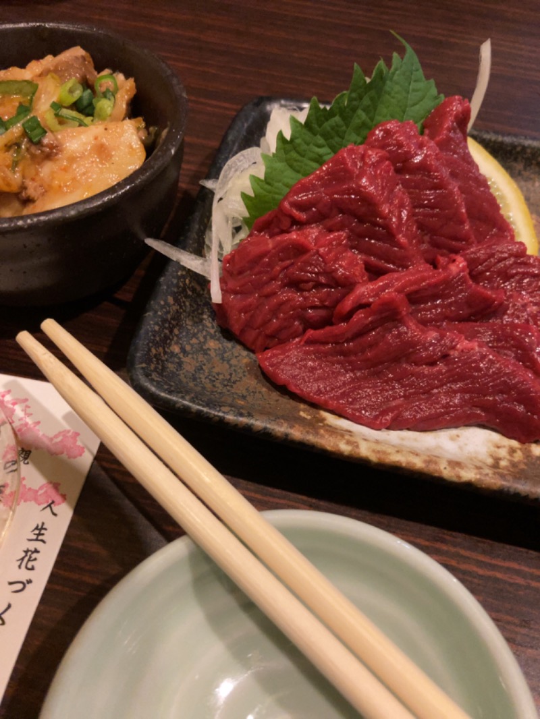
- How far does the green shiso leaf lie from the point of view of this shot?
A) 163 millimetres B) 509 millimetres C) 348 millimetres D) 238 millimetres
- D) 238 millimetres
